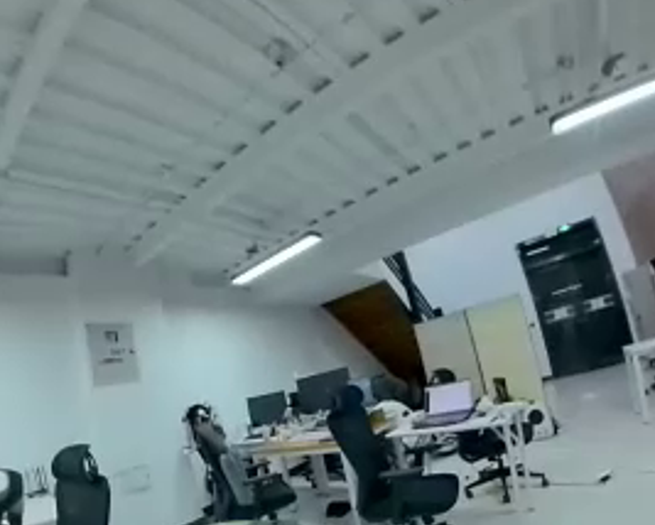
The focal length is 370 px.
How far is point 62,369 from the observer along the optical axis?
267.4 centimetres

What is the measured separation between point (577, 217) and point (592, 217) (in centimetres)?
31.1

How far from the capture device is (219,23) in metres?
1.743

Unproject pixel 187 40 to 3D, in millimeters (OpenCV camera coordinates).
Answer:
(-678, -1182, 1771)

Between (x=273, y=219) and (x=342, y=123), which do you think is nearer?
(x=342, y=123)

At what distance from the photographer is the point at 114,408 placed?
9.350ft

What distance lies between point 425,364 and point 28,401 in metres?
5.619

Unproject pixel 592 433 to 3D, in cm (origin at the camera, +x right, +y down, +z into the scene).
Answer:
(287.5, 163.5, 327.9)

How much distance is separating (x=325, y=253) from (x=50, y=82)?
139.26 inches

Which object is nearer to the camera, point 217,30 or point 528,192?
point 217,30

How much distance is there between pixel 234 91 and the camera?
87.10 inches

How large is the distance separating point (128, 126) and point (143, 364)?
2.292m

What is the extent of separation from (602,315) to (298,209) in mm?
6958

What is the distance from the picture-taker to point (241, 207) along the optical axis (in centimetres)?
360.0

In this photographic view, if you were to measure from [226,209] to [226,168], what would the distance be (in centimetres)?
78.5

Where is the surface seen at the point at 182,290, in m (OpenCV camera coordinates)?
(-1.695, 0.293, 4.138)

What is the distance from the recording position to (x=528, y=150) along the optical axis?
354.7 centimetres

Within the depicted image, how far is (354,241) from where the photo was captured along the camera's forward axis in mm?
4570

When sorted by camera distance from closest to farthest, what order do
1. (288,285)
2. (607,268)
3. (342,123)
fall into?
(342,123) → (288,285) → (607,268)

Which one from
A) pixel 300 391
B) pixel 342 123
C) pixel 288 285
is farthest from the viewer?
pixel 288 285

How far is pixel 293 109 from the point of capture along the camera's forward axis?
8.236 feet

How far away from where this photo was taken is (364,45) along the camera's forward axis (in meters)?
2.145

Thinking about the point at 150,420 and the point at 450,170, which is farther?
the point at 450,170
